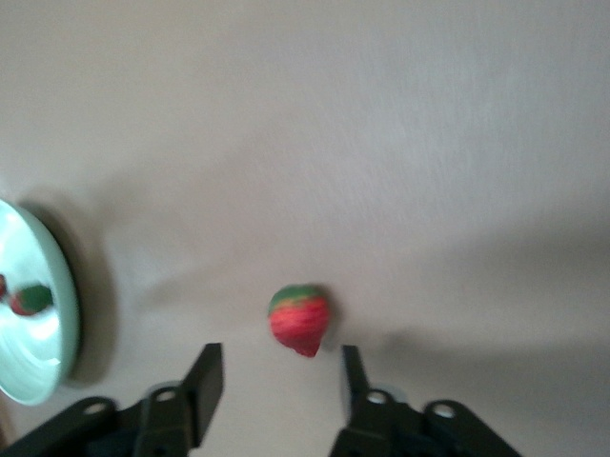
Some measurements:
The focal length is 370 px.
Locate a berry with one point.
[300, 320]
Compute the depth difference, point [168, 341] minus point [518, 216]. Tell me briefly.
Estimated 123 mm.
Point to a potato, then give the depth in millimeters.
I'd need a view that shows the potato, and this one doesn't.
